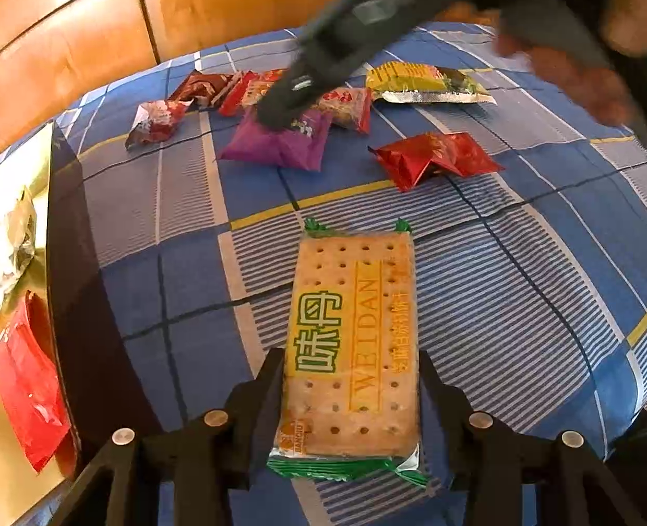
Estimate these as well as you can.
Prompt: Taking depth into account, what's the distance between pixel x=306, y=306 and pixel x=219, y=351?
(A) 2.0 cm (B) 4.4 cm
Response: (B)

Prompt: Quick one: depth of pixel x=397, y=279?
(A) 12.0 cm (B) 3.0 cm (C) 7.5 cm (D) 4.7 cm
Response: (A)

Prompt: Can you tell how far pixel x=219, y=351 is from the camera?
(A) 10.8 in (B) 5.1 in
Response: (B)

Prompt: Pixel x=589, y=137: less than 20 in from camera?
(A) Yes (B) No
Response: (A)

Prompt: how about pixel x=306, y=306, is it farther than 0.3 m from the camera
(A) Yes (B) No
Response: (B)

